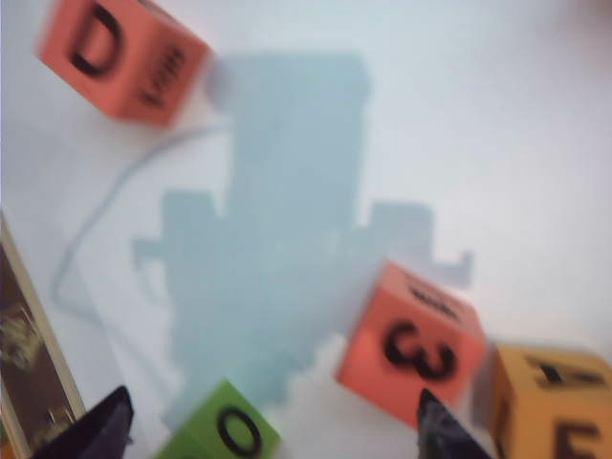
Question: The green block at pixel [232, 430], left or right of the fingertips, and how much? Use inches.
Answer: 1.5 in to the left

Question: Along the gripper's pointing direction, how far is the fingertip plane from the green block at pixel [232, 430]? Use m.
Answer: 0.097 m

